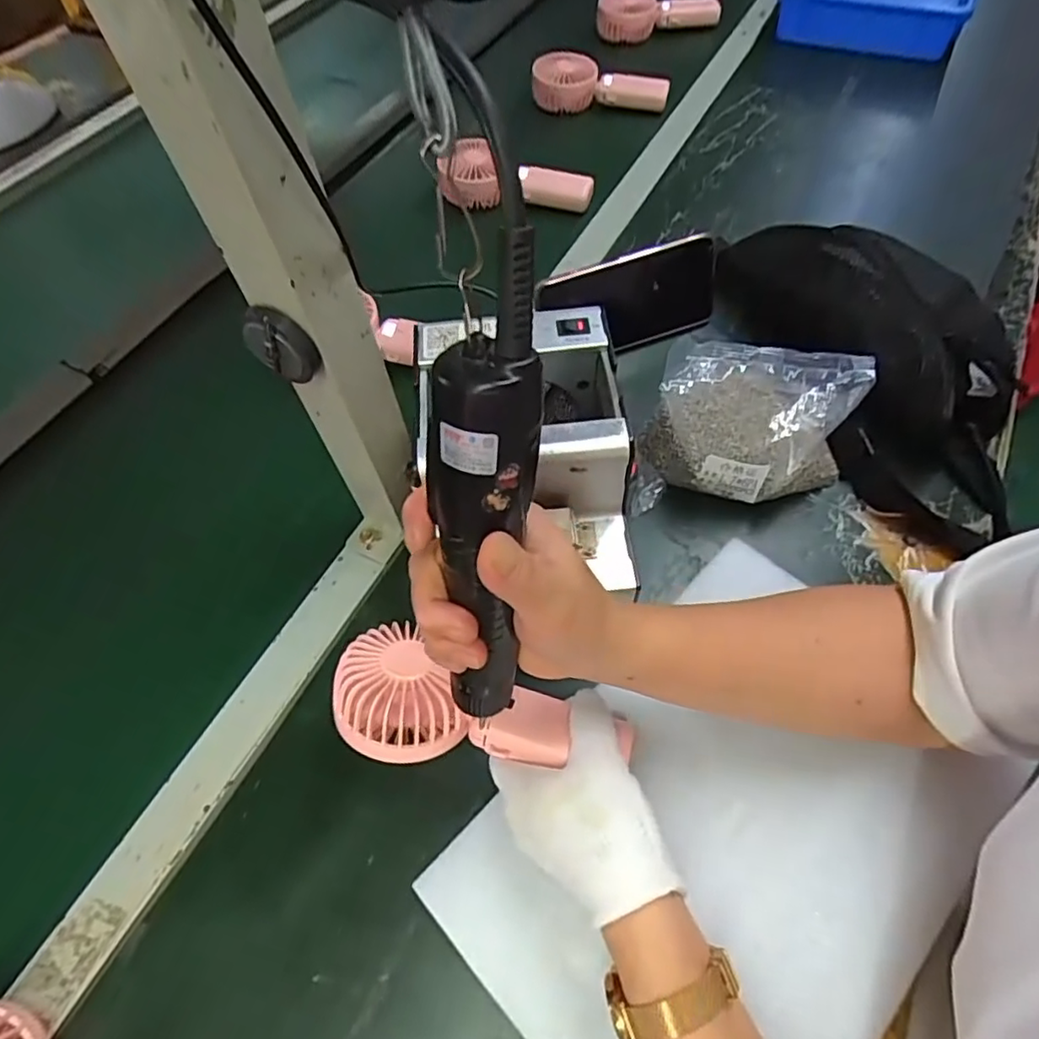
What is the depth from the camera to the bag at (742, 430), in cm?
47.2
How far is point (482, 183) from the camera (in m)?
0.703
